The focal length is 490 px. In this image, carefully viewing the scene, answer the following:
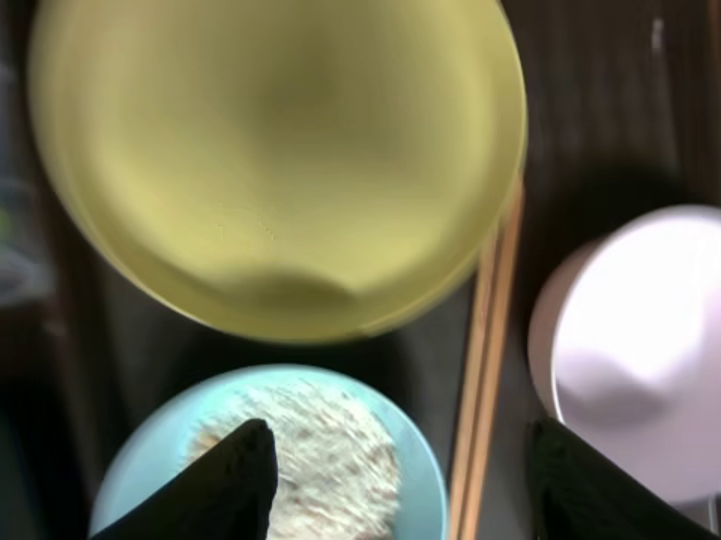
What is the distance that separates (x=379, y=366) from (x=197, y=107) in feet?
0.437

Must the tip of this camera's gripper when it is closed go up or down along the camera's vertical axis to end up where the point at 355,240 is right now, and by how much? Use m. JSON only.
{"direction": "up", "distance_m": 0.047}

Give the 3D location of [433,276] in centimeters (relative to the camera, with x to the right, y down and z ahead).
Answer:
(3.3, 0.3, 21.6)

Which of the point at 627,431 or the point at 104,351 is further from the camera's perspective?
the point at 627,431

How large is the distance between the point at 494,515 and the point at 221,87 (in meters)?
0.228

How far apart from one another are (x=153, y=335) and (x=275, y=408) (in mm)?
58

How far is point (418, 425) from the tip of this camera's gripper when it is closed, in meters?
0.133

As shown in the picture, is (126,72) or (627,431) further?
(627,431)

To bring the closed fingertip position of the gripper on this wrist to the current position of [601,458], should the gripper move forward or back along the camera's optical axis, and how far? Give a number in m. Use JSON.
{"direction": "back", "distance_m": 0.023}

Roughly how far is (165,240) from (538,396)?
0.179 m

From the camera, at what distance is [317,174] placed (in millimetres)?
210

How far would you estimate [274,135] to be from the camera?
20.7 cm

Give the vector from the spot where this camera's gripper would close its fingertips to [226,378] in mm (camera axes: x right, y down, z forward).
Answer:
(-59, 9, 102)

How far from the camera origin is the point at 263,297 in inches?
8.10

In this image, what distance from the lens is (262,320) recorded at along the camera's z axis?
0.656 feet

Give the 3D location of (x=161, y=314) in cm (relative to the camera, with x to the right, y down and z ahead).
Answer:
(-8.1, 1.8, 20.6)

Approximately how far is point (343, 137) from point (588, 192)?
0.387 feet

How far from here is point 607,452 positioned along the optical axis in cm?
21.9

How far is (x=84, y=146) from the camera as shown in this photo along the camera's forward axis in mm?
190

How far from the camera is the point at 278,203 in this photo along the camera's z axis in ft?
0.685

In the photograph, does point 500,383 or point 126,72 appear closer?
point 126,72

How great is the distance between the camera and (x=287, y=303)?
206mm

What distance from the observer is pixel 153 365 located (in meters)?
0.206

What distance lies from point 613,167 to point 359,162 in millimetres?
122

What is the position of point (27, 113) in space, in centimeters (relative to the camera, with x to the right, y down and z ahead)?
(-12.7, -6.0, 19.4)
